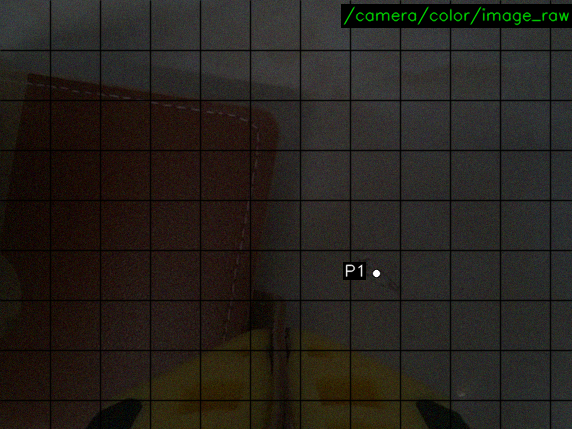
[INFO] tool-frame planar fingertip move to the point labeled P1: 2.2 centimetres to the right; 1.5 centimetres up
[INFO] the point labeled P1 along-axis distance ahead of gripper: 1.0 centimetres
